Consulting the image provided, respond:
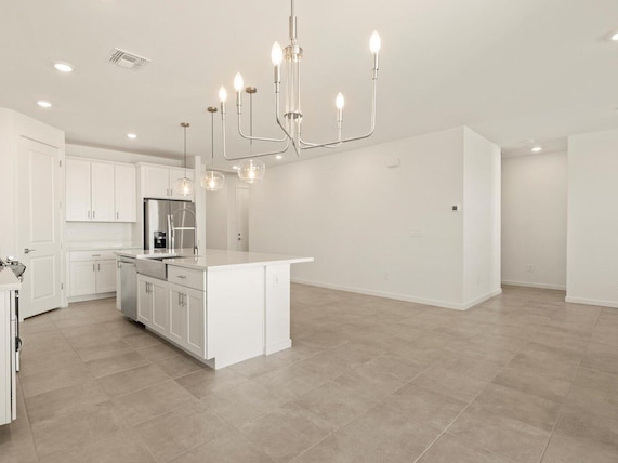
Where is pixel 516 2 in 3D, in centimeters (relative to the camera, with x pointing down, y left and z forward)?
(-148, -134, 224)

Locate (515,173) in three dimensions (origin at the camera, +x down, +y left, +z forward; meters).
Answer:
(-1.23, -4.38, 7.26)

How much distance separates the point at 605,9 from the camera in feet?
7.67

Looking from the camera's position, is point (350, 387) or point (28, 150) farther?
point (28, 150)

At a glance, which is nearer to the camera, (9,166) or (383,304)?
(9,166)

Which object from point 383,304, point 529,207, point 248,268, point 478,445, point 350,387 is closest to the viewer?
point 478,445

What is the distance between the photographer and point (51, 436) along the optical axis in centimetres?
184

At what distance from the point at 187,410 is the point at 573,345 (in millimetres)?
3782

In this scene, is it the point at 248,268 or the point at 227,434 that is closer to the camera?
the point at 227,434

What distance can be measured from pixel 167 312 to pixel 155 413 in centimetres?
131

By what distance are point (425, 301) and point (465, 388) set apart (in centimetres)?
286

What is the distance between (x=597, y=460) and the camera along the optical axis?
1761 millimetres

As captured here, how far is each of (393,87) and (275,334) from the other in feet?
9.27

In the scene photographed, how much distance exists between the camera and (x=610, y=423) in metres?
2.11

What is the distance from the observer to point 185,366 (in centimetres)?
287

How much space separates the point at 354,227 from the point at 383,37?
398 cm

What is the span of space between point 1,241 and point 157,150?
310 cm

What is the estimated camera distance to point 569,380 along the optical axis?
270 cm

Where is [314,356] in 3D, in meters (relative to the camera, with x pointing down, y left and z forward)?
(1.18, -0.05, 3.11)

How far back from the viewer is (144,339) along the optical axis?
3.58 meters

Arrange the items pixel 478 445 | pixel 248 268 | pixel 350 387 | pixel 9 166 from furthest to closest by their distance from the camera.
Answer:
pixel 9 166 → pixel 248 268 → pixel 350 387 → pixel 478 445

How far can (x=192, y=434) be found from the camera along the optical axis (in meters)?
1.89

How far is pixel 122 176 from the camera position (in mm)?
5942
